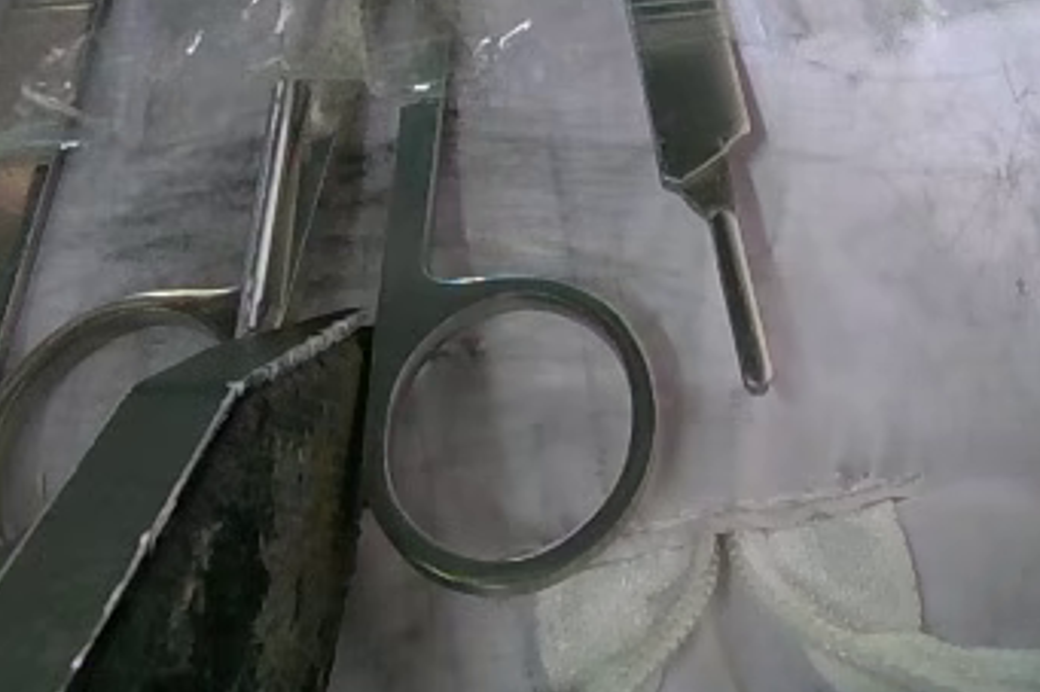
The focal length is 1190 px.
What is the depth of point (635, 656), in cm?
8.8
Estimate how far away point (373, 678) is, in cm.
9.0
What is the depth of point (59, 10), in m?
0.127
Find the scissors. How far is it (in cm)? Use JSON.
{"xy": [425, 309], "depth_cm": 10.5}
